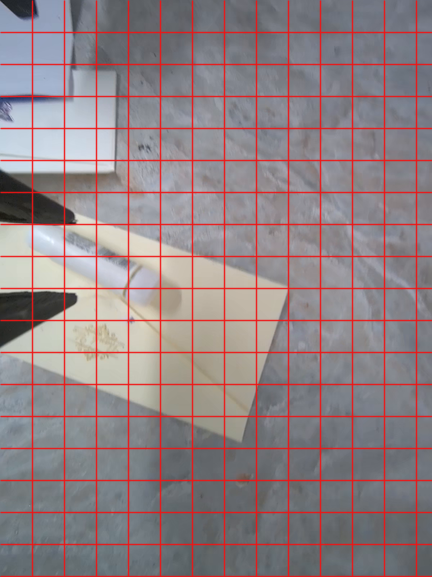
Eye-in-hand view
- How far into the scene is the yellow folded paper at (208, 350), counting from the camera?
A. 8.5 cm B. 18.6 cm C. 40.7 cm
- B
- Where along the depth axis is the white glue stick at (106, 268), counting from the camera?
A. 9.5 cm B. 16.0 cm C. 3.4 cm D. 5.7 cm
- B
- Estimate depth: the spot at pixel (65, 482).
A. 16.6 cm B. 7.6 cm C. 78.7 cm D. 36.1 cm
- A
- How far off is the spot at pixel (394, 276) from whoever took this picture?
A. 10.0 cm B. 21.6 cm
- B
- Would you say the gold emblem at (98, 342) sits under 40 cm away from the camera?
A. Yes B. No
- A
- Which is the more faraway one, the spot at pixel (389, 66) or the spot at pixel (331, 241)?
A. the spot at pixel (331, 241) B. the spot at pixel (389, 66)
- B
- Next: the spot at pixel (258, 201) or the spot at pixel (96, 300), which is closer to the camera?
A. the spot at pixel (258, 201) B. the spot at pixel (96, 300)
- B
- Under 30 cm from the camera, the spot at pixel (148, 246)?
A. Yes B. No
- A
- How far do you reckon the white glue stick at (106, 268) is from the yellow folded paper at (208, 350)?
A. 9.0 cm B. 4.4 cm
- A
